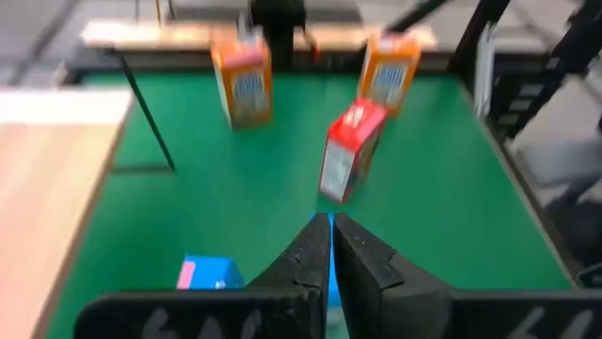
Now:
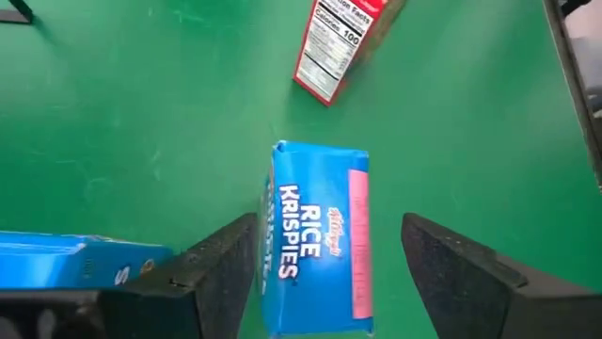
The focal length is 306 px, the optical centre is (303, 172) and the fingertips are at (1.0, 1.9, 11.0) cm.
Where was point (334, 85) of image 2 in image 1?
[342, 190]
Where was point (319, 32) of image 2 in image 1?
[329, 163]
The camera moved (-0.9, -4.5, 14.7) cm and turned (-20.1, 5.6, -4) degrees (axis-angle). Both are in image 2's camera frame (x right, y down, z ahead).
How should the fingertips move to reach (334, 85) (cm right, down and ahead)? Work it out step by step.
In image 1: (342, 190)
Lens distortion: small
Corrected for the turn = (342, 190) rotated by (20.1, -5.6, 4) degrees = (315, 82)
Parallax in x = 315 − 334 = -19 px
Pixels from centre = 315 − 303 = 12 px
Depth = (focal length × move right − pixels from centre × move ahead) ÷ parallax = (306 × (-0.9) − 12 × 14.7) ÷ (-19) = (-275.4 − 176.4) ÷ (-19) = -451.8 ÷ (-19) = 23.8 cm
Right of the camera = (x − centre x) × depth ÷ focal length = (334 − 303) × 23.8 ÷ 306 = 2.4 cm
Down from the camera = (y − centre y) × depth ÷ focal length = (85 − 172) × 23.8 ÷ 306 = -6.8 cm
Offset = (right, down, depth) − fingertips = (2.4, -6.8, 23.8) − (1.0, 1.9, 11.0) = (1.4, -8.7, 12.8) cm
If I closed now, would that point be between the fingertips? no
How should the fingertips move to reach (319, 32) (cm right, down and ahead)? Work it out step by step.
In image 1: (329, 163)
Lens distortion: small
Corrected for the turn = (329, 163) rotated by (20.1, -5.6, 4) degrees = (304, 51)
Parallax in y = 51 − 32 = 19 px
Pixels from centre = 51 − 172 = -121 px
Depth = (focal length × move down − pixels from centre × move ahead) ÷ parallax = (306 × (-4.5) − (-121) × 14.7) ÷ 19 = (-1377 − (-1778.7)) ÷ 19 = 401.7 ÷ 19 = 21.1 cm
Right of the camera = (x − centre x) × depth ÷ focal length = (319 − 303) × 21.1 ÷ 306 = 1.1 cm
Down from the camera = (y − centre y) × depth ÷ focal length = (32 − 172) × 21.1 ÷ 306 = -9.7 cm
Offset = (right, down, depth) − fingertips = (1.1, -9.7, 21.1) − (1.0, 1.9, 11.0) = (0.1, -11.6, 10.1) cm
If I closed now, would that point be between the fingertips? no
